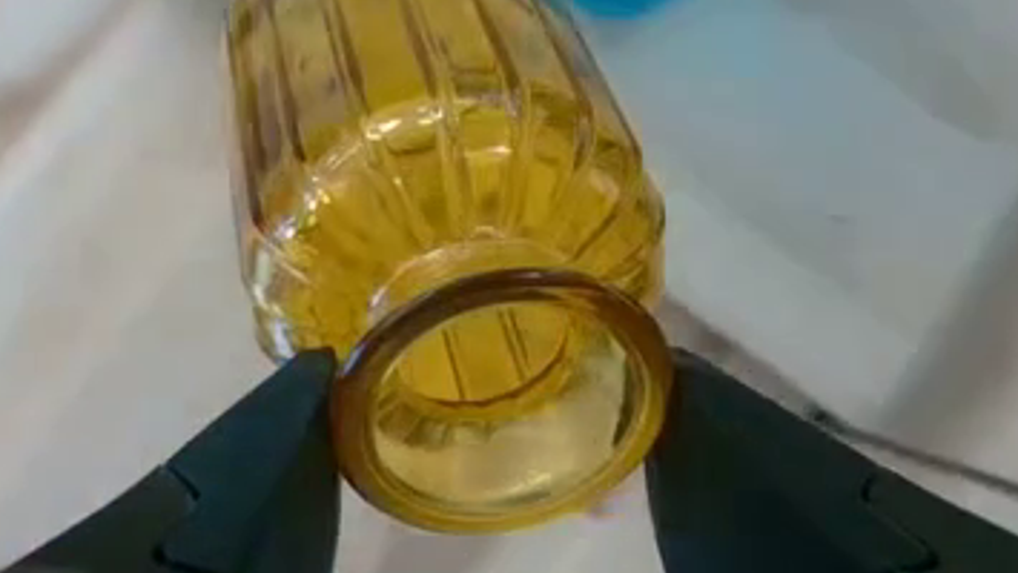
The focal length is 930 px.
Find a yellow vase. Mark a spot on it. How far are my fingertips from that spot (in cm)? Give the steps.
Where the fingertips would meet: at (504, 396), depth ≈ 11.0 cm
Yellow vase: at (448, 201), depth ≈ 10.5 cm
Forward = object depth - fingertip depth = 10.5 - 11.0 = -0.5 cm
Right of the fingertips ≈ -0.7 cm
Down from the fingertips ≈ -2.3 cm
Total distance = sqrt(forward^2 + right^2 + down^2) = sqrt((-0.5)^2 + (-0.7)^2 + (-2.3)^2) = 2.5 cm
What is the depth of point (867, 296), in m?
0.38
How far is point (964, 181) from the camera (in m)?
0.38
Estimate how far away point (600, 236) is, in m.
0.11
